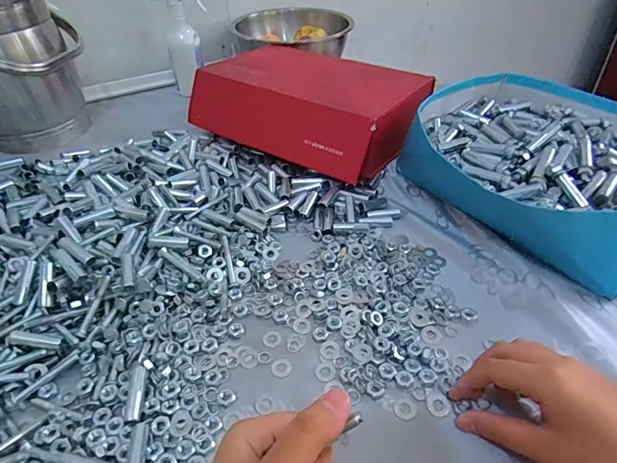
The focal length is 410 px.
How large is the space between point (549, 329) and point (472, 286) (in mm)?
72

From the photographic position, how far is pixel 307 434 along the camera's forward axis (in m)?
0.19

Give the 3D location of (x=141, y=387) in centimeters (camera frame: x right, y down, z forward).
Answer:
(-12.7, 11.8, 31.1)

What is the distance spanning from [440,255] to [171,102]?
571 mm

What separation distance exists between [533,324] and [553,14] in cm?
175.3

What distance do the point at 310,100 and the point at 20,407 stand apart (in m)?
0.43

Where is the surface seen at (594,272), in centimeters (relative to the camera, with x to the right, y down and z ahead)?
(25.7, 3.7, 37.0)

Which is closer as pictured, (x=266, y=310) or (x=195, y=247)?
(x=266, y=310)

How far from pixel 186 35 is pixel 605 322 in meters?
0.72

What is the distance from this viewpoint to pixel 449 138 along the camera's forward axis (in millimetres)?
493

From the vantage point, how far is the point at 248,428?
21.4cm

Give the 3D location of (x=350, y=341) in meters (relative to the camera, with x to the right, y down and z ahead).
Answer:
(0.035, 0.094, 0.350)

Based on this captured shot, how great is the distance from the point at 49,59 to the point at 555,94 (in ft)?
2.33

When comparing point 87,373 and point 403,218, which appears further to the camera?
point 403,218

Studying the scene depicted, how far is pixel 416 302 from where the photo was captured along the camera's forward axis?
14.93 inches

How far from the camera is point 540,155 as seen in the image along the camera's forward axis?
0.43m

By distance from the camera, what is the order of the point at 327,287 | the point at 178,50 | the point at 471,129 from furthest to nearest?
1. the point at 178,50
2. the point at 471,129
3. the point at 327,287

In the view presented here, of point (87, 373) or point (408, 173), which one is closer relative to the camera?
point (87, 373)

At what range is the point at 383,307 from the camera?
0.37m

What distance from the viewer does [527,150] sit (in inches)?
17.21

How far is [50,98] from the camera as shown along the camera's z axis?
24.47 inches

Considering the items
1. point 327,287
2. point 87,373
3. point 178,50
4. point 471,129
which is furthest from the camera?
point 178,50

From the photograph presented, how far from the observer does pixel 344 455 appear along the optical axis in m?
0.28
